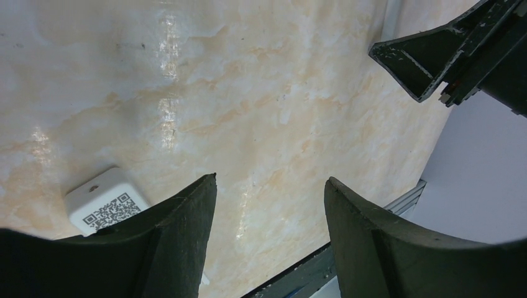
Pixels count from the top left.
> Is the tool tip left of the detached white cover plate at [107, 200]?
No.
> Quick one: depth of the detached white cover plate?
~149 mm.
